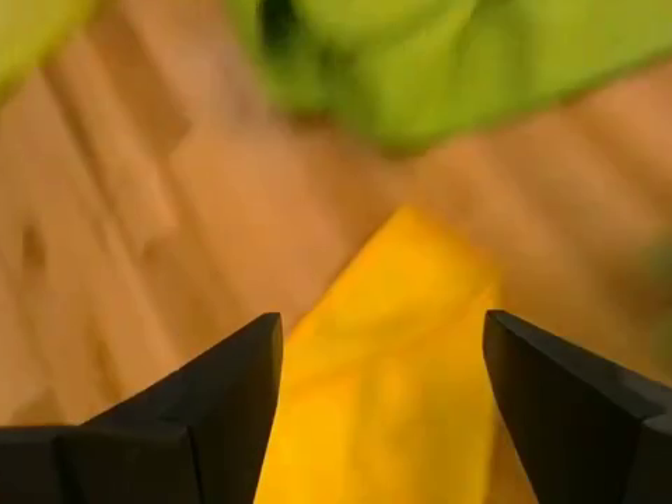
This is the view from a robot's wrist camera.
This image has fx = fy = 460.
How far back from the lens is the spot at pixel (184, 185)?
Answer:
Maybe 29.8 cm.
Which one's nearer, the spot at pixel (214, 427) or the spot at pixel (416, 324)?
Answer:
That would be the spot at pixel (214, 427).
Depth to the spot at pixel (571, 412), please.
Answer:
Roughly 7.1 cm from the viewpoint.
Could you work out the distance between the spot at pixel (342, 91) and the spot at pixel (416, 324)?
Answer:
Just about 14.4 cm.
Which one's nearer, the spot at pixel (632, 255) or the spot at pixel (342, 91)?
Answer:
The spot at pixel (632, 255) is closer.
Check whether the distance from the camera to the spot at pixel (510, 368) exceeds 5 cm. Reply YES or NO.
Answer:
YES.
